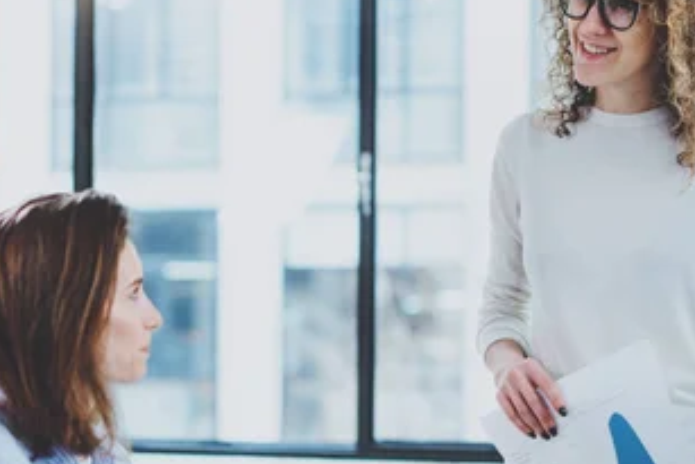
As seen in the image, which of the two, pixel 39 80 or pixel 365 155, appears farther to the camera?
pixel 39 80

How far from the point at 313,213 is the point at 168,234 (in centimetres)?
75

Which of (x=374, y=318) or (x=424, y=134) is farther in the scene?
(x=424, y=134)

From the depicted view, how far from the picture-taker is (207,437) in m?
3.39

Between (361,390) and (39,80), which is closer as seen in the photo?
(361,390)

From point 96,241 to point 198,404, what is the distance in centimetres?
274

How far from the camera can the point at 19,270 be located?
5.79ft

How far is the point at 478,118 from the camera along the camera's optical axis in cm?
384

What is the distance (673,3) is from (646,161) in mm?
226

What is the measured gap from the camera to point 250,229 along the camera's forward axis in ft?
13.1

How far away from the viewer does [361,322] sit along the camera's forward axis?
10.9ft

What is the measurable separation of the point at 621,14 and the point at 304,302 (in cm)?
221

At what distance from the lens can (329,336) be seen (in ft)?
13.9

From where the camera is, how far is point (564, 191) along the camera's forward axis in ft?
6.92

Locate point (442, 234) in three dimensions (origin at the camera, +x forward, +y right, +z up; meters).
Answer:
(4.14, 0.27, -0.01)

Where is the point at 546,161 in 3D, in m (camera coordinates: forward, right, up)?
(2.14, 0.29, 0.10)

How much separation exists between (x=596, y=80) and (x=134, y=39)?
104 inches

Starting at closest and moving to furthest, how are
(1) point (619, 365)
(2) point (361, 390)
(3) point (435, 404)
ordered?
(1) point (619, 365), (2) point (361, 390), (3) point (435, 404)

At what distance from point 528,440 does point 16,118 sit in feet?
7.69

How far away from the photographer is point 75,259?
1786mm

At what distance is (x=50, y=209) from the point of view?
181 centimetres

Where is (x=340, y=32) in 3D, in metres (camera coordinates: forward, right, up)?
(3.76, -0.02, 0.52)

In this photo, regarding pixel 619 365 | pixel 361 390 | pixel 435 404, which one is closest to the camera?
pixel 619 365
